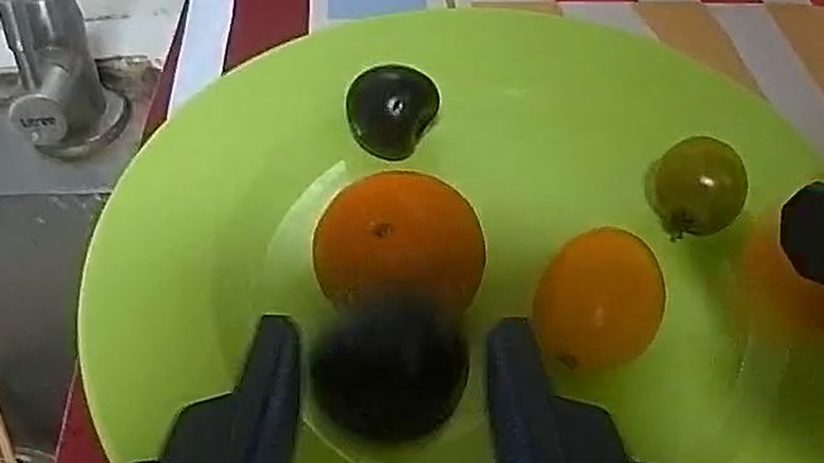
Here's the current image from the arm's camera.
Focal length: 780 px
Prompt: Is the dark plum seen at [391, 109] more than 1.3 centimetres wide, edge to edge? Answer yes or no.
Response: Yes

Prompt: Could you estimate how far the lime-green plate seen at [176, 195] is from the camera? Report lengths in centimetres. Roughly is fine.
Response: About 21 centimetres

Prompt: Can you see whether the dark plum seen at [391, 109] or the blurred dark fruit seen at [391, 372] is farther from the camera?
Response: The dark plum

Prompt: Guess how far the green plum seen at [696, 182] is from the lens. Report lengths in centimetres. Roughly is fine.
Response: About 21 centimetres

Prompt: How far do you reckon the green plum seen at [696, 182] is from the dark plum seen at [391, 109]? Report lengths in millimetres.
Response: About 91 millimetres

